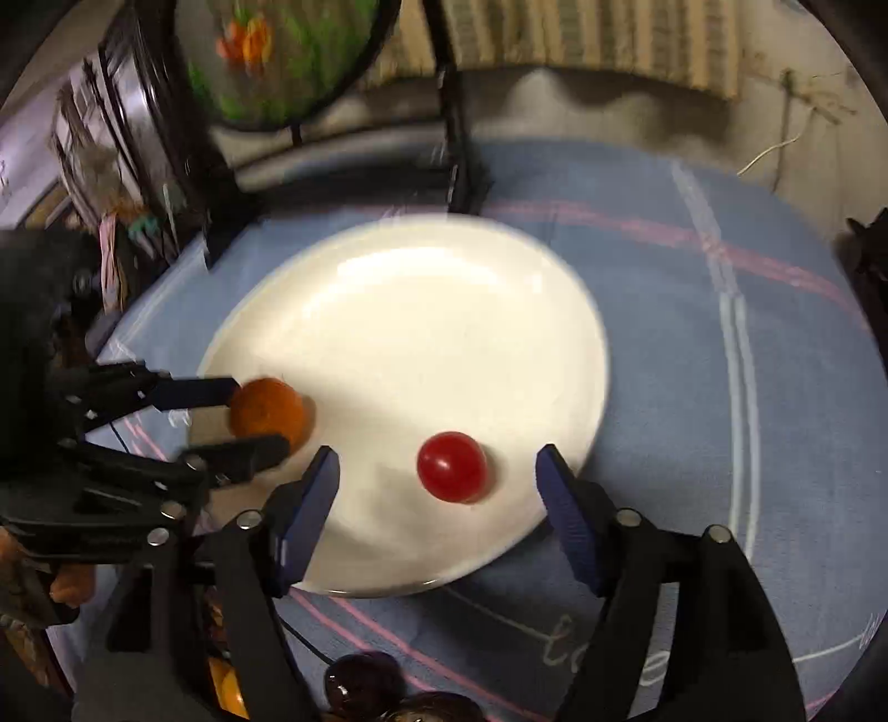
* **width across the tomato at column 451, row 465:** 3.0 cm
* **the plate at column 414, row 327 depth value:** 22.4 cm
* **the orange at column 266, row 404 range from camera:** 17.3 cm
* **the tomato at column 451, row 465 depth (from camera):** 13.8 cm
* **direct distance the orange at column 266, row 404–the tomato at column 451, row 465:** 11.0 cm
